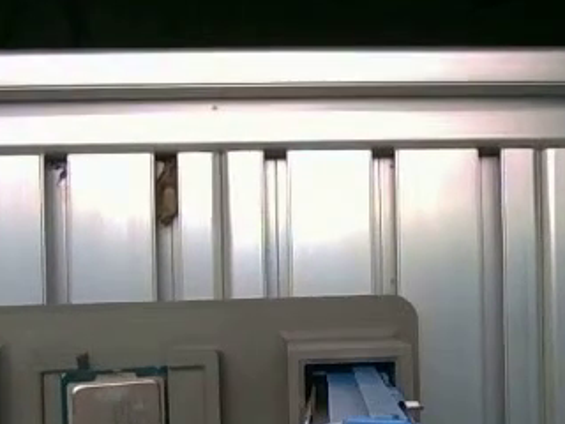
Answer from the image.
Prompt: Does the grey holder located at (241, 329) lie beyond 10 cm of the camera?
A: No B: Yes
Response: B: Yes

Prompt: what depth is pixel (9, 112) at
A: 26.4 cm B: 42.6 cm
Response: A: 26.4 cm

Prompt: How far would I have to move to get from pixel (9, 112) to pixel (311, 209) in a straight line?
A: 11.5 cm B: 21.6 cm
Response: A: 11.5 cm

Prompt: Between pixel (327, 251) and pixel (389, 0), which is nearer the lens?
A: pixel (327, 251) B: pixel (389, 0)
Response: A: pixel (327, 251)

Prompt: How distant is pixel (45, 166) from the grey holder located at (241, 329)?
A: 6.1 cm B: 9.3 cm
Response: B: 9.3 cm

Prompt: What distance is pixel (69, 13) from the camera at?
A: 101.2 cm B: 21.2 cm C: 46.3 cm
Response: A: 101.2 cm

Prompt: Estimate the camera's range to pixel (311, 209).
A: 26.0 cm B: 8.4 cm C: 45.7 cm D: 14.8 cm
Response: A: 26.0 cm

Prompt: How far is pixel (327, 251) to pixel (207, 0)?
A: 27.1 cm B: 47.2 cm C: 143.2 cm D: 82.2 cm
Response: D: 82.2 cm

